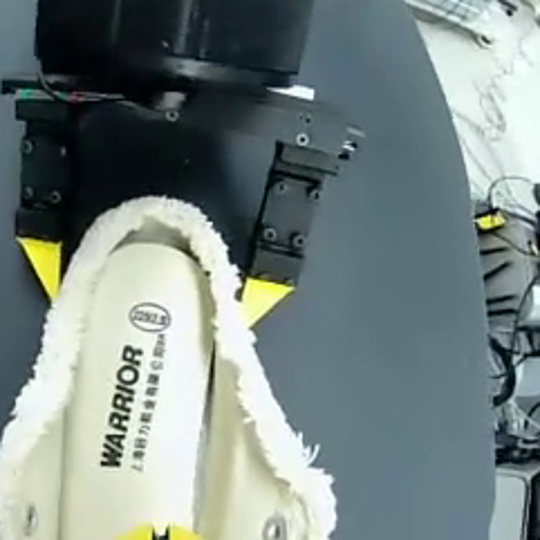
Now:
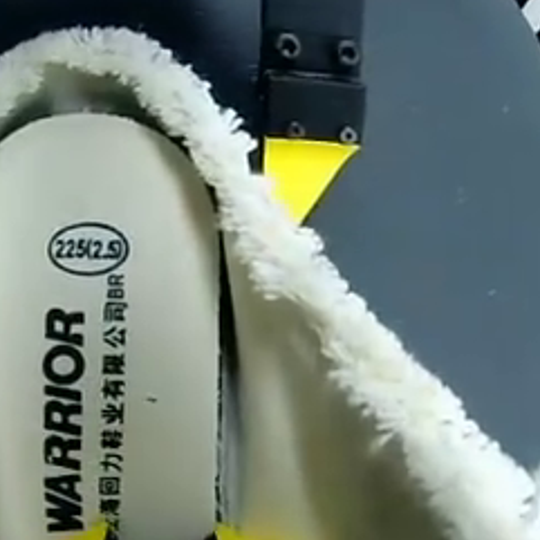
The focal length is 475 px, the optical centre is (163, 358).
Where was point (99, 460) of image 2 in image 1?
[137, 428]
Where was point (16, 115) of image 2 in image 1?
[125, 239]
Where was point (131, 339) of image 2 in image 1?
[164, 367]
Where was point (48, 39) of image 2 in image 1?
[148, 200]
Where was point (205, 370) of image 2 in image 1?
[198, 391]
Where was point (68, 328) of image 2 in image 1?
[133, 356]
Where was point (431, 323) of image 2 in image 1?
[325, 378]
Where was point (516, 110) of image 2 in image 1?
[423, 243]
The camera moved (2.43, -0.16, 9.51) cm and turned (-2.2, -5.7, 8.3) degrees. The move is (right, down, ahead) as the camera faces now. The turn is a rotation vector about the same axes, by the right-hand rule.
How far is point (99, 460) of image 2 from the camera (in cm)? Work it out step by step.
In image 1: (137, 428)
Lens distortion: small
Corrected for the turn = (137, 428) rotated by (2.2, 5.7, -8.3) degrees = (193, 409)
Disparity in x = 193 - 99 = 94 px
Pixels from centre = 193 - 163 = 30 px
Depth = (focal length * move right - pixels from centre * move ahead) / disparity = (475 * 2.43 - 30 * 9.51) / 94 = (1154.25 - 285.3) / 94 = 868.95 / 94 = 9.2 cm
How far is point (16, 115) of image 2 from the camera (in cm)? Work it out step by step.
In image 1: (125, 239)
Lens distortion: too large to triangulate
Estimated depth ~ 8.8 cm
